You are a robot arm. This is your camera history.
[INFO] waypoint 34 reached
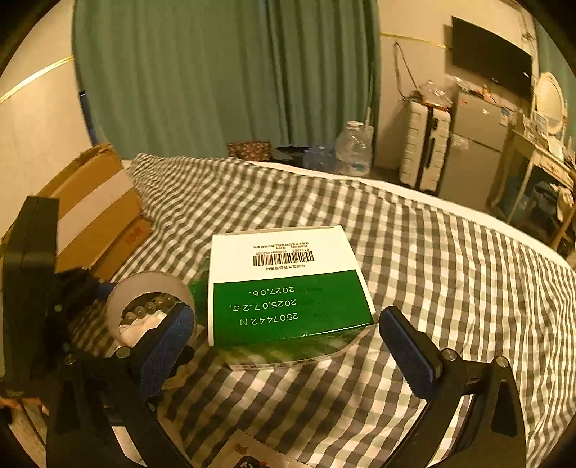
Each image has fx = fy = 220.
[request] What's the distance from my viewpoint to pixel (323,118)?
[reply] approx. 171.1 centimeters
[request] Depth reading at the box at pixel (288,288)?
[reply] approx. 11.3 centimeters
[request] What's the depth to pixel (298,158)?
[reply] approx. 174.0 centimeters
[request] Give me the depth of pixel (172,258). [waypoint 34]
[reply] approx. 24.2 centimeters
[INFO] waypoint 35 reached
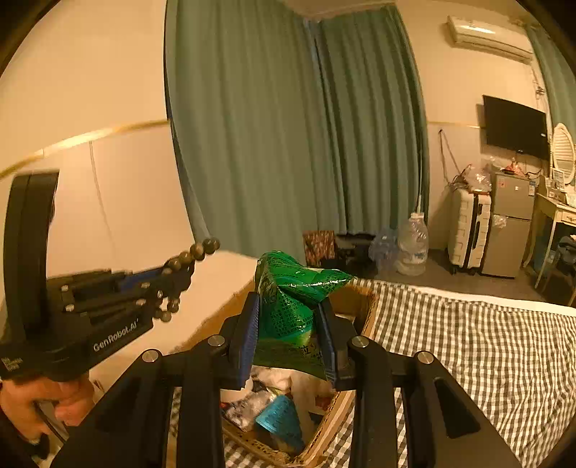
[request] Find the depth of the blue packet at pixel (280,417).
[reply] approx. 23.9 centimeters
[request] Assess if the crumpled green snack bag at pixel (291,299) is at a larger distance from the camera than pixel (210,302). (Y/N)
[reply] N
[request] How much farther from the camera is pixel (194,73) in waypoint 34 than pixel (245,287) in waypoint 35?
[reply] 52.0 centimeters
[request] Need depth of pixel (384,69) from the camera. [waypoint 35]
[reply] approx. 139.2 centimeters
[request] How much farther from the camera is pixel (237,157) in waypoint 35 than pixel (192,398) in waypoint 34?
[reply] 92.3 centimeters
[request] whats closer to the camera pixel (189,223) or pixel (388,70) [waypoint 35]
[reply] pixel (189,223)
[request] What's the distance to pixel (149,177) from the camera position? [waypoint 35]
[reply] approx. 65.7 centimeters
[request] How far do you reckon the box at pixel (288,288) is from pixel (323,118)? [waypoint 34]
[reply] approx. 196.0 centimeters
